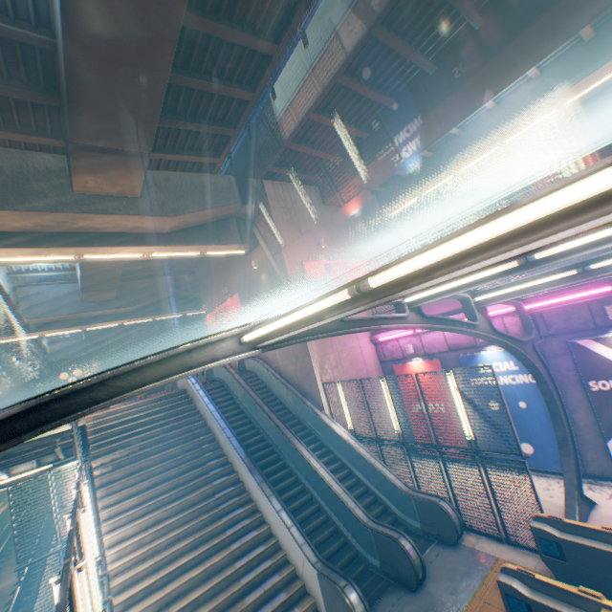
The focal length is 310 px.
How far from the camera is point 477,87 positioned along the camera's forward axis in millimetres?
10961

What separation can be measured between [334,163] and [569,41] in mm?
10135

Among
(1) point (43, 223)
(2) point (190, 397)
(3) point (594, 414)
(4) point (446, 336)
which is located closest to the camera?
(3) point (594, 414)

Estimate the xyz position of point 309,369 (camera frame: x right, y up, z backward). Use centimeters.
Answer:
(15, -294, -1413)

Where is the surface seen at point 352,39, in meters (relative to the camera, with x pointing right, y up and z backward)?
(1.50, 8.62, -9.91)

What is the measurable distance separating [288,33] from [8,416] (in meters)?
10.9

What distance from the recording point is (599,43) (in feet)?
38.3

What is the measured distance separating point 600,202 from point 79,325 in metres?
27.7

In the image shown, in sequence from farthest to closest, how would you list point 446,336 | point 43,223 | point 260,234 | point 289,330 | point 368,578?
point 260,234, point 446,336, point 43,223, point 368,578, point 289,330

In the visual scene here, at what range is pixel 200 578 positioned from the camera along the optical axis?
7.91m

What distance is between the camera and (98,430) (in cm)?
1198

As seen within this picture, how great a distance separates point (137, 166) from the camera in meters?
10.3

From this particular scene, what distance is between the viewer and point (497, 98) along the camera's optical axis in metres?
14.4

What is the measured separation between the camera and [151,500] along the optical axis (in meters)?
9.51

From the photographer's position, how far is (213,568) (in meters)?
8.12

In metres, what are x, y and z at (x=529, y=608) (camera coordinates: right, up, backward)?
(4.13, -5.59, -5.66)

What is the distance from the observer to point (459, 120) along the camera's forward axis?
12.7 metres

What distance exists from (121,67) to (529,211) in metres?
9.26

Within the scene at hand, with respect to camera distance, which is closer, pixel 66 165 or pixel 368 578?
pixel 368 578

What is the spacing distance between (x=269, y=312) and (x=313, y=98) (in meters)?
9.72

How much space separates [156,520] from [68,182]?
11.4 m
